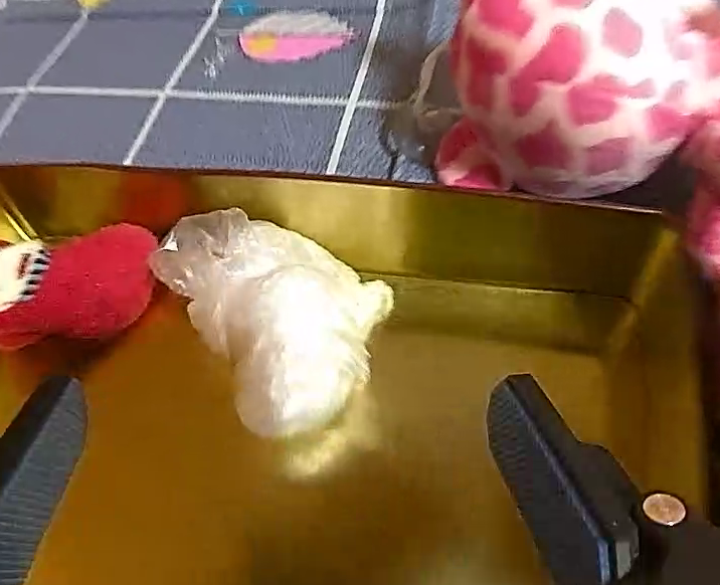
Of the surface at [408, 70] and the surface at [685, 69], which lies nearer to the camera? The surface at [685, 69]
Determine the distance from the surface at [393, 145] to the surface at [555, 459]. About 19.9 centimeters
Tell me the depth offset from the surface at [555, 459] to the surface at [531, 122]. About 10.3 centimeters
Please tell me the depth of the surface at [625, 20] as seen from the camera. About 16.7 centimeters
please estimate depth for the surface at [243, 396] About 18.1 centimeters
How far does the surface at [685, 69] sit from the surface at [243, 396]? About 17.3 centimeters
the depth at the surface at [393, 145]? About 26.6 centimeters
Estimate the distance that separates the surface at [531, 122] and the surface at [625, 20]. About 4.7 centimeters
